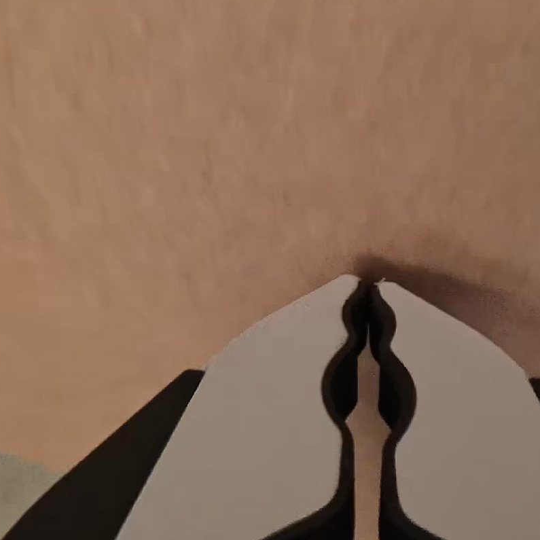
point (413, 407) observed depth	0.083 meters
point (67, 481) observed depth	0.077 meters
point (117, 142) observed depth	0.145 meters
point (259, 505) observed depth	0.069 meters
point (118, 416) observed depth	0.203 meters
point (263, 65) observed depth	0.125 meters
